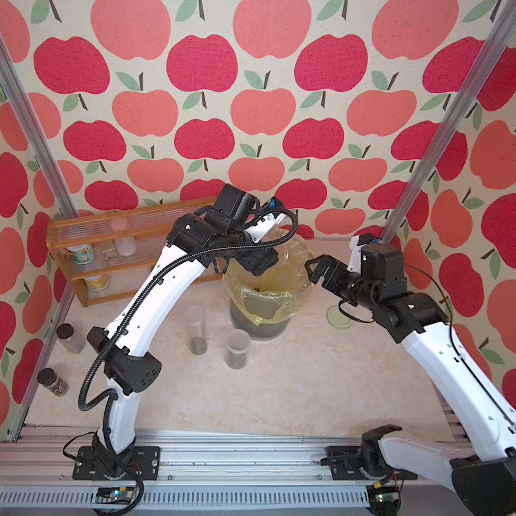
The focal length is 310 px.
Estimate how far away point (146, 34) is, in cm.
77.2
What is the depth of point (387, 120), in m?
0.92
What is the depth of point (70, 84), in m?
0.84
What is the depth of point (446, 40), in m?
0.77
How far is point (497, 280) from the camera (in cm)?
75.8
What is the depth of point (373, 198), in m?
1.13
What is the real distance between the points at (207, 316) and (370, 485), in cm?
59.6
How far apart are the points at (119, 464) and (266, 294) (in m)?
0.48
